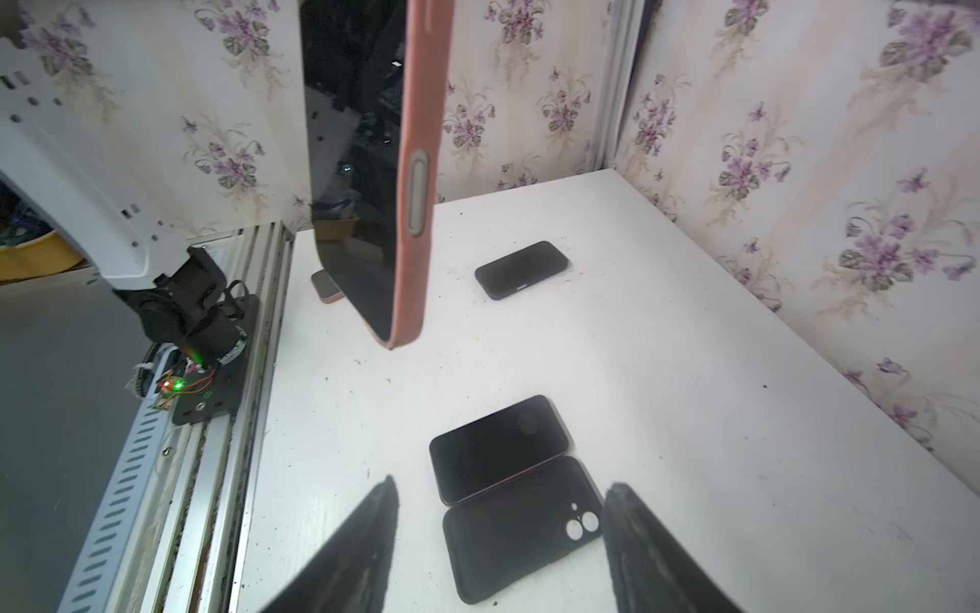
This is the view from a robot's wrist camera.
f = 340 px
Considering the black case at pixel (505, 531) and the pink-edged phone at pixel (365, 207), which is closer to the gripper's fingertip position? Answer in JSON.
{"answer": "pink-edged phone"}
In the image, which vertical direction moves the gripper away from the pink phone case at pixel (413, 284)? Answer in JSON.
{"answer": "down"}
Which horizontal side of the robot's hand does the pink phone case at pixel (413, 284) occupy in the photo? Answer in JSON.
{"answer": "left"}
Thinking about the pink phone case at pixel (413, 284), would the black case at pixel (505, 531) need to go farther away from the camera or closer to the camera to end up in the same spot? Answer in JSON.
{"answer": "closer"}
